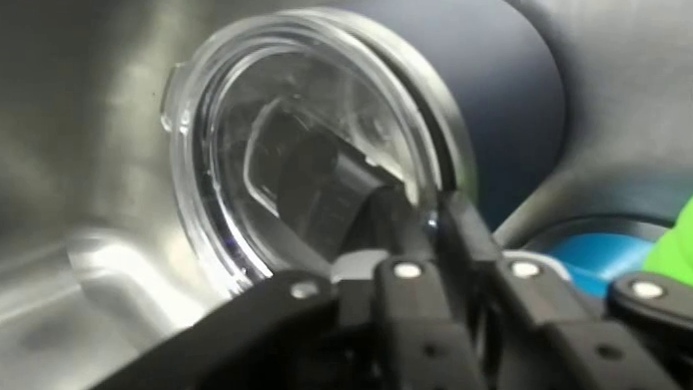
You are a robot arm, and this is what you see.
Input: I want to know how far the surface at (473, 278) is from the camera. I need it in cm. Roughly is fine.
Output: 14 cm
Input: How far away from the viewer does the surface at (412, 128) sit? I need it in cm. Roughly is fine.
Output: 16 cm
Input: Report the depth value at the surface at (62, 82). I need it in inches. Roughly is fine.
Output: 14 in
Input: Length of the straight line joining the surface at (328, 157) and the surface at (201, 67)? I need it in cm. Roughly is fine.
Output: 4 cm
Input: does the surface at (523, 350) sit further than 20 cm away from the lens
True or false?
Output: false
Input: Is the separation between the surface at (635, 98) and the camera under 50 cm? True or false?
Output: true
